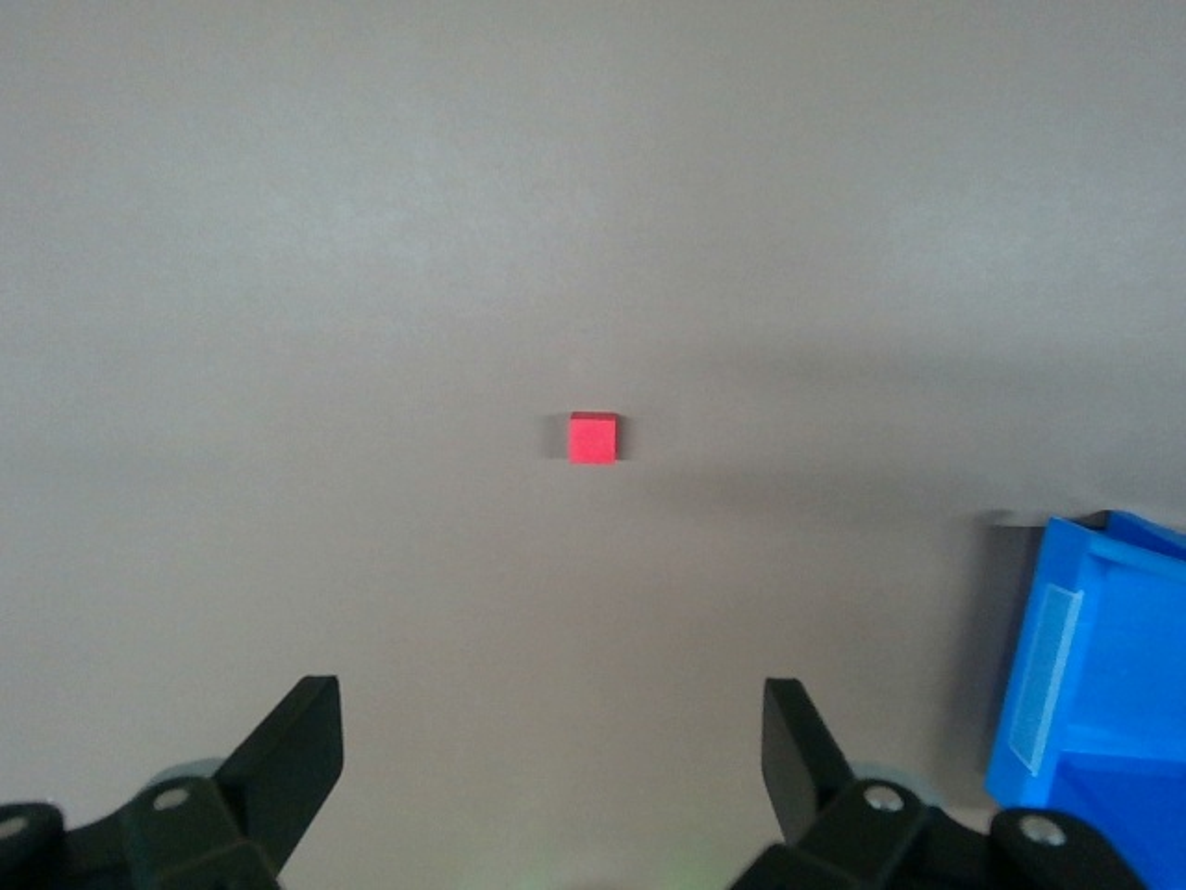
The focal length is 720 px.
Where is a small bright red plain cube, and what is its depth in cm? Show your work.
Pixel: (590, 431)
Edges: (593, 412), (593, 462)
Size in the image = 462 - 412 = 50 px
Physical size: about 3.8 cm
Distance from the camera = focal length * physical size / size in the image = 720 * 3.8 / 50 = 54.7 cm
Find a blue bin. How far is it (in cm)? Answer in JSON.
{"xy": [1088, 746], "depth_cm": 61.6}
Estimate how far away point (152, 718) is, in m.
0.655
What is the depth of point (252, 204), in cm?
54.9
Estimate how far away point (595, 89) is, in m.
0.520
